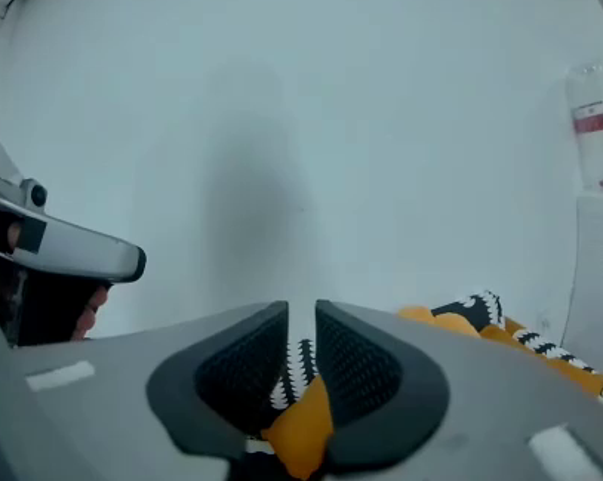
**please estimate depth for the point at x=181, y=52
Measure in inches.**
18.8in

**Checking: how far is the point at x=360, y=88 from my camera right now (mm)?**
495mm

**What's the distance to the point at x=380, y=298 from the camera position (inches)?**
24.6in

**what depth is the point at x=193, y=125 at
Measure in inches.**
20.9in

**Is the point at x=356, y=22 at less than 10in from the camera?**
No

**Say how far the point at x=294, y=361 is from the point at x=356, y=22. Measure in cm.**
98.9cm

